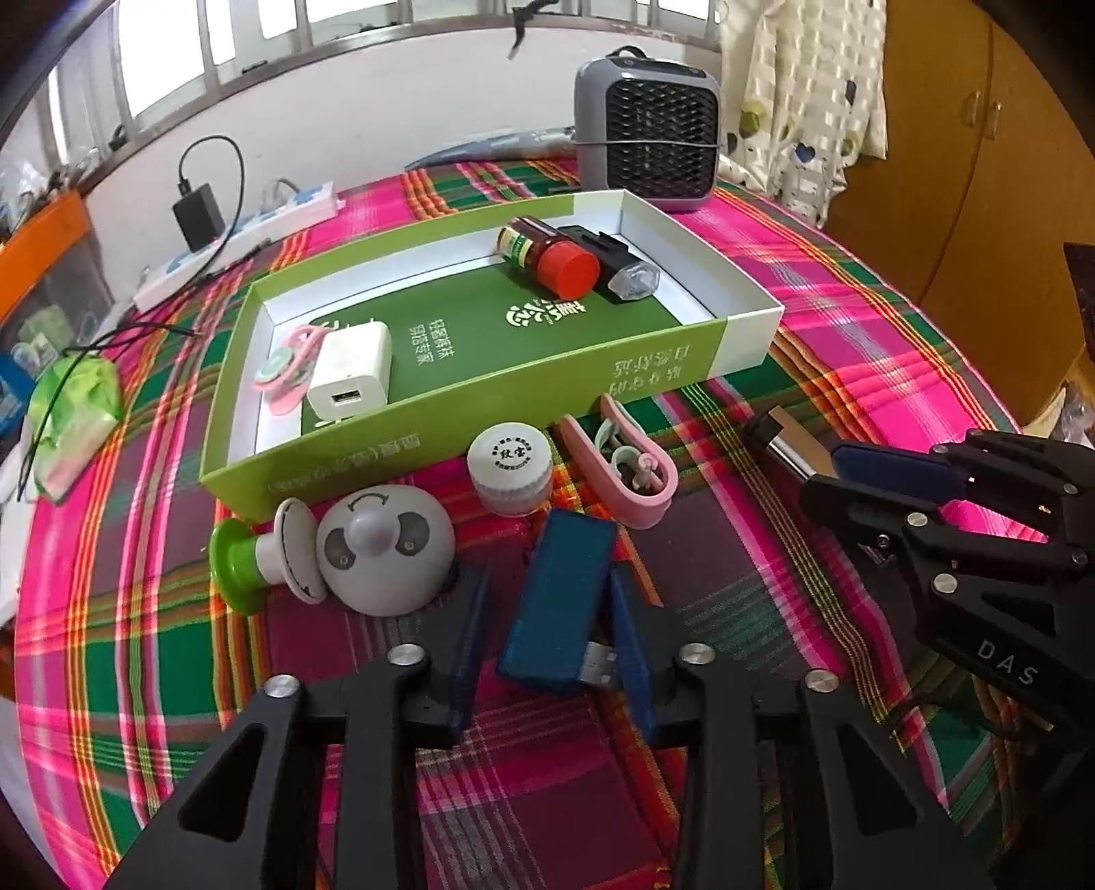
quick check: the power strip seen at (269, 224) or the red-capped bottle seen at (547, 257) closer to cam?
the red-capped bottle

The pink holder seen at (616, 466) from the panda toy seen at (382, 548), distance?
approx. 3.1 in

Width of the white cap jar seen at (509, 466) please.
approx. 1.0 in

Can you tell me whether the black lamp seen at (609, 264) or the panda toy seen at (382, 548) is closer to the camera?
the panda toy

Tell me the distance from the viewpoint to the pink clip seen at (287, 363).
approx. 6.2 in

